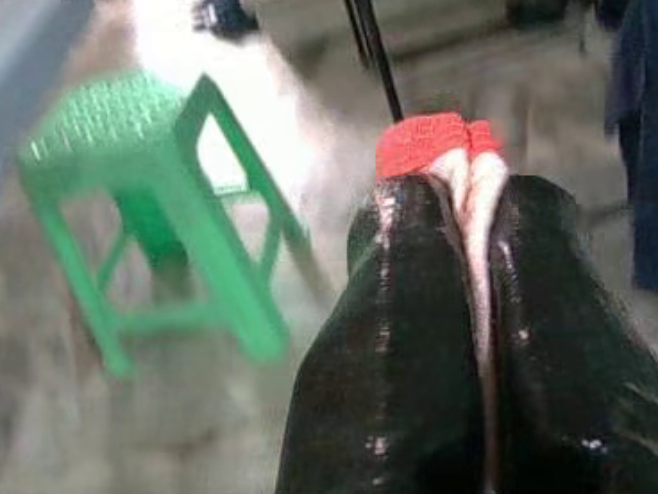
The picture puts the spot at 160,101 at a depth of 1017 millimetres.
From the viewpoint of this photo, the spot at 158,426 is 1101 millimetres away.
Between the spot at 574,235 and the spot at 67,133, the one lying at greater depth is the spot at 67,133.
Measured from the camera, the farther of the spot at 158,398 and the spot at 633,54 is the spot at 158,398.
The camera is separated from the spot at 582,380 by 60 millimetres.
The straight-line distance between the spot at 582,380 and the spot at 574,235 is 23 millimetres.
